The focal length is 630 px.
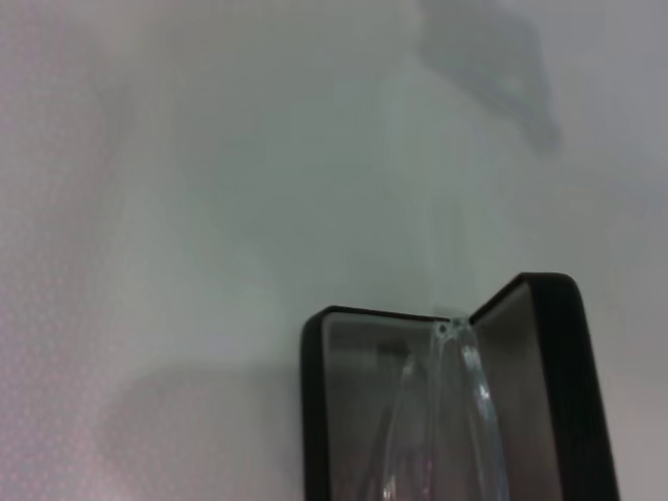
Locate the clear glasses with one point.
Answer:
(459, 401)

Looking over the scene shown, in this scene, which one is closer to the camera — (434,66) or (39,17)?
(39,17)

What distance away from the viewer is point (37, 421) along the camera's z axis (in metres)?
0.177

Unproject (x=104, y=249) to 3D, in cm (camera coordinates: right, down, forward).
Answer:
(-7.5, -0.1, 20.1)

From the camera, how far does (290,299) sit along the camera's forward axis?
22.7 cm

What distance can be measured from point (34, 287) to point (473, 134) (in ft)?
0.665

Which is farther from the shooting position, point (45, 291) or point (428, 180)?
point (428, 180)

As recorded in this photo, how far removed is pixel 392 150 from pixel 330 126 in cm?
3.1

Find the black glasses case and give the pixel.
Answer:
(318, 361)

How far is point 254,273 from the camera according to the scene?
224 millimetres

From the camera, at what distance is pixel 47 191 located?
19.8cm

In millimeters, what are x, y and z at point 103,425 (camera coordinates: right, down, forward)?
(-69, 50, 185)

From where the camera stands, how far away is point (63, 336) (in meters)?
0.187

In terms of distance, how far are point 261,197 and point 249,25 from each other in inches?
3.11

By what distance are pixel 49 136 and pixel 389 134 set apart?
5.37 inches

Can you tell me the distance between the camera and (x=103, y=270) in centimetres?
19.9

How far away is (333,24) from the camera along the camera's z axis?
284 millimetres

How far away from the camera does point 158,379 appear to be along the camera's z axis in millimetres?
196
